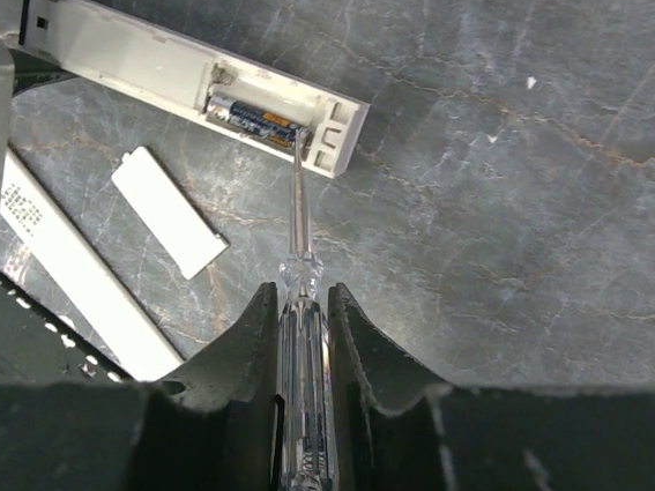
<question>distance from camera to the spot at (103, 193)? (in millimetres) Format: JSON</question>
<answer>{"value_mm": 238}</answer>
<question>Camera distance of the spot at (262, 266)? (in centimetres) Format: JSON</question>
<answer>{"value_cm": 22.6}</answer>
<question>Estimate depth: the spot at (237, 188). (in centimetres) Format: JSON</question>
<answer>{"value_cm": 22.1}</answer>
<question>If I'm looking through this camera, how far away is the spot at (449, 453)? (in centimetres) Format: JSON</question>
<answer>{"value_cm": 3.3}</answer>
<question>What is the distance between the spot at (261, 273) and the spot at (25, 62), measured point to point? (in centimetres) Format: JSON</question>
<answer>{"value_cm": 12.8}</answer>
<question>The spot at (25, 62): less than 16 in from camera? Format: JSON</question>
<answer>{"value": true}</answer>
